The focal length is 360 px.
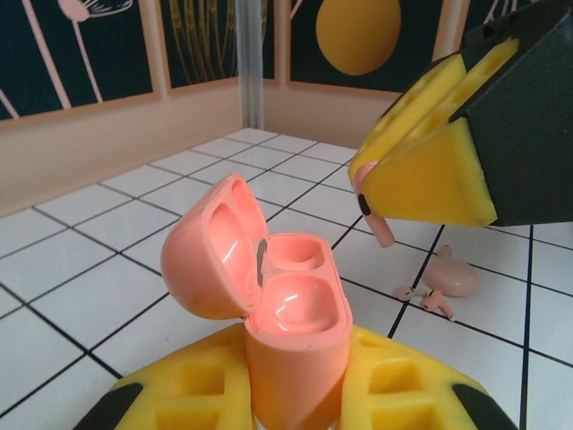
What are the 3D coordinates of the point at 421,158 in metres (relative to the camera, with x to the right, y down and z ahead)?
(0.041, -0.018, 0.106)

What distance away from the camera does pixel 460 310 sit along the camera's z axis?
33.0 centimetres

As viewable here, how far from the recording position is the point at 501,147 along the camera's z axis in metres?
0.10

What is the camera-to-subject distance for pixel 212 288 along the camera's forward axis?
0.06 m

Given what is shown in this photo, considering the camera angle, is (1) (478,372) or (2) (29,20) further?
(2) (29,20)

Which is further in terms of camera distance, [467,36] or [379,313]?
[379,313]

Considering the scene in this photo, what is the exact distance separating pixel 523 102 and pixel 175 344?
286mm

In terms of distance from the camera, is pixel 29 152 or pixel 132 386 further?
pixel 29 152

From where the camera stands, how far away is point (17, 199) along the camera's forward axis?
51.5cm

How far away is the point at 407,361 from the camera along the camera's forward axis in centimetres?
6.9

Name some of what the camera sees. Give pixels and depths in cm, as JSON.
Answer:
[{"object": "coral charging case", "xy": [288, 309], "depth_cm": 7.8}, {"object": "pale pink round pod", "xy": [452, 276], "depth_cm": 34.9}]

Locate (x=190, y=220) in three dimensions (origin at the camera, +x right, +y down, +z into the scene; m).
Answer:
(-0.017, 0.001, 0.064)

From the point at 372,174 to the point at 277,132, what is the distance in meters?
0.81

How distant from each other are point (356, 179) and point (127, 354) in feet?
0.82

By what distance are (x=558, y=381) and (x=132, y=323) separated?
0.35 m

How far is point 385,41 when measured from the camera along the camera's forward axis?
681 mm

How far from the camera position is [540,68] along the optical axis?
9.2 cm

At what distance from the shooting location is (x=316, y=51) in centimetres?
76.3
